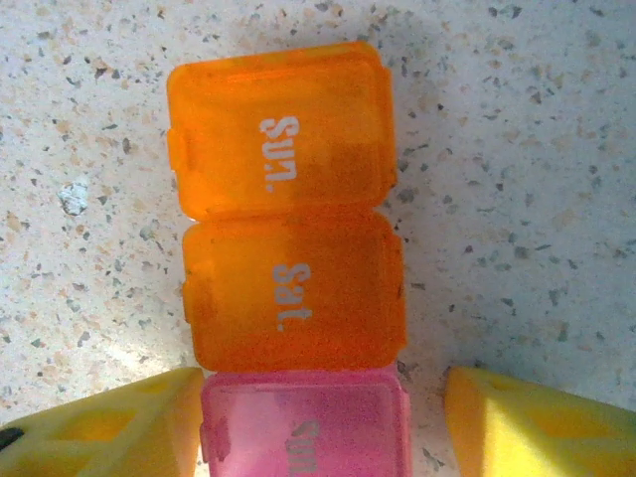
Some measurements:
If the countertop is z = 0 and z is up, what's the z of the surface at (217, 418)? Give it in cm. Approximately 2.3 cm.
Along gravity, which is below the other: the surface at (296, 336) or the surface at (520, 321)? The surface at (520, 321).
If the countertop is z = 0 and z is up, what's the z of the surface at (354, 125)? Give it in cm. Approximately 2.3 cm.
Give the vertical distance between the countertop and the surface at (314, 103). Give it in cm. Approximately 2.3 cm.
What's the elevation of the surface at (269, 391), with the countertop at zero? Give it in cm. Approximately 2.4 cm.
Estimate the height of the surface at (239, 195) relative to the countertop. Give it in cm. Approximately 2.3 cm.
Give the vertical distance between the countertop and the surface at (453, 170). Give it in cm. Approximately 0.0 cm.
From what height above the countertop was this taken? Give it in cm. Approximately 9.2 cm.
